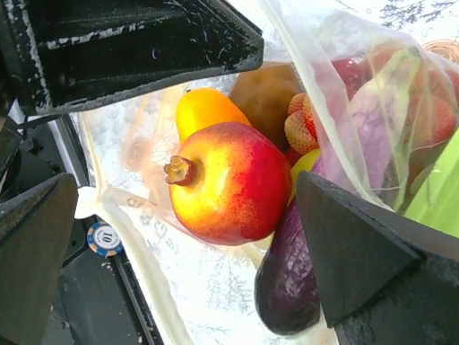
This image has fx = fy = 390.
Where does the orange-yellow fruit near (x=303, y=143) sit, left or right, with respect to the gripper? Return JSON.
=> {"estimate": "right"}
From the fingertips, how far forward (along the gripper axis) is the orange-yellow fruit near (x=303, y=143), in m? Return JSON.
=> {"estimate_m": 0.081}
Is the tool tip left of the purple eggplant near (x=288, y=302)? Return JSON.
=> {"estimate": true}
